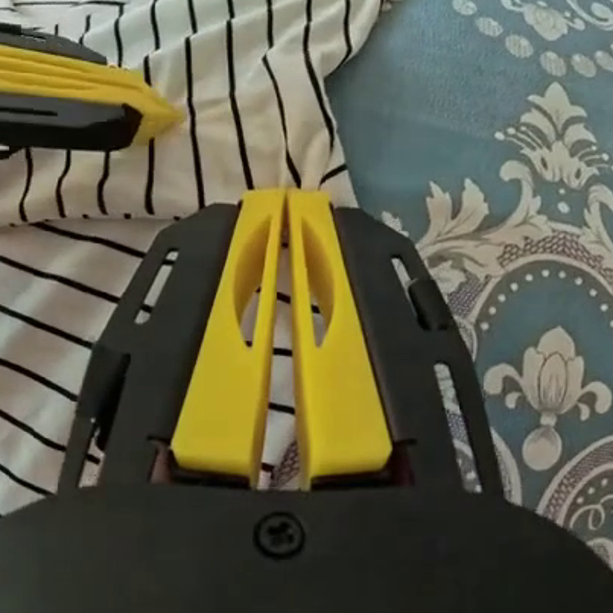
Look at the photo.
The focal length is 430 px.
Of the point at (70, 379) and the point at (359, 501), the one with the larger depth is the point at (70, 379).
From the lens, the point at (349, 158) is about 21.6 centimeters away.
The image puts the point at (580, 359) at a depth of 18.9 centimeters.
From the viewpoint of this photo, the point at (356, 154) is 21.7 centimeters away.
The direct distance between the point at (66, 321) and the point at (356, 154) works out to 17.5 centimeters.
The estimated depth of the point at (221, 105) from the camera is 21.6 centimeters.
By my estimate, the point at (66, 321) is 19.7 centimeters from the camera.
